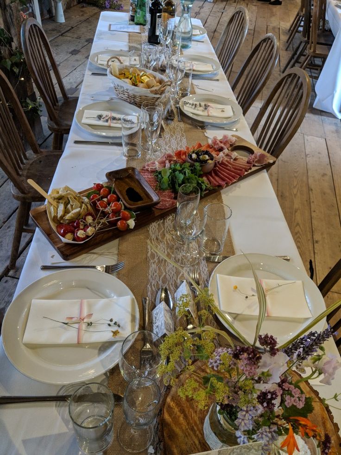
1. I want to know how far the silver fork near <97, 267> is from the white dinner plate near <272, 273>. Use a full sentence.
distance from the silver fork near <97, 267> to the white dinner plate near <272, 273> is roughly 0.392 meters
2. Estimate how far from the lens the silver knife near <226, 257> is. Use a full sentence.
The silver knife near <226, 257> lies at roughly 1.090 meters from the camera.
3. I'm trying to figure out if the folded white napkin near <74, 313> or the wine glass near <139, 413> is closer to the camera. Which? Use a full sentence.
Of the two, the folded white napkin near <74, 313> and the wine glass near <139, 413>, the one nearest the camera is the wine glass.
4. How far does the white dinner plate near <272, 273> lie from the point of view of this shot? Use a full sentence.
The camera is separated from the white dinner plate near <272, 273> by 1.065 meters.
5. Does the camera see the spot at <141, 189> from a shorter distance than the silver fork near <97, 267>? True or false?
false
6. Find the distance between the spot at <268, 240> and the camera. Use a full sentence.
The image puts the spot at <268, 240> at a depth of 1.157 meters.
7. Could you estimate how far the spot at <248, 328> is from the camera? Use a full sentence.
The camera depth at the spot at <248, 328> is 0.960 meters.
